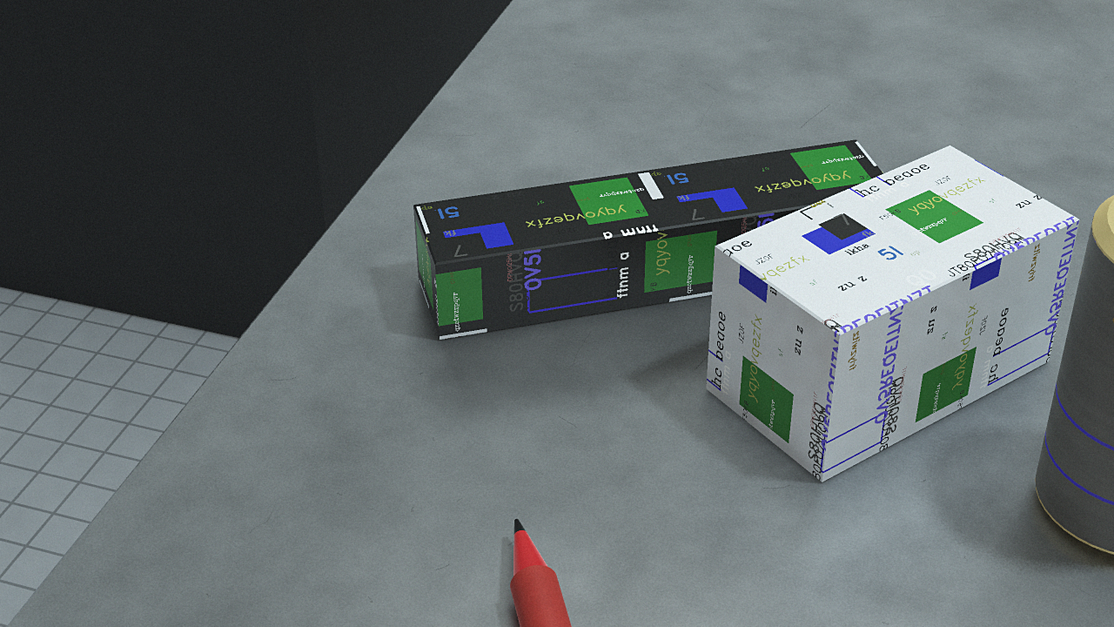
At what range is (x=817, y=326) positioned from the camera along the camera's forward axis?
591mm

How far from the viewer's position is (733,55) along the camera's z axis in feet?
2.940

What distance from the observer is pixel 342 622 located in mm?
569

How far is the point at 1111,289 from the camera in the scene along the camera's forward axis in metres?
0.538

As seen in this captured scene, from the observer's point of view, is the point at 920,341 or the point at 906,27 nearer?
the point at 920,341

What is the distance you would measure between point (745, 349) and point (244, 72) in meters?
1.026

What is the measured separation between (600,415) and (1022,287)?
6.70 inches

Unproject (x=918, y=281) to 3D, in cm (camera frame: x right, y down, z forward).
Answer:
(13.2, -1.2, 60.6)

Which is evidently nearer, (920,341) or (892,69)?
(920,341)

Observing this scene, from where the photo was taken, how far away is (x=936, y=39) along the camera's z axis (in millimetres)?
909

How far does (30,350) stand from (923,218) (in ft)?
4.339

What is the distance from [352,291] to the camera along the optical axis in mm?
724

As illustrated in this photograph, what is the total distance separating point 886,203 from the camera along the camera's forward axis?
25.52 inches

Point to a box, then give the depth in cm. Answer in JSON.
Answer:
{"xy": [886, 307], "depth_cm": 59.3}

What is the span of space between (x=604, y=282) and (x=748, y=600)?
0.569 ft

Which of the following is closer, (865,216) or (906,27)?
(865,216)

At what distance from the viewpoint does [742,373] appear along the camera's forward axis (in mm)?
642

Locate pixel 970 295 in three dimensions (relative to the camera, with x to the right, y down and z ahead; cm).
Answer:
(15.4, -0.7, 62.0)
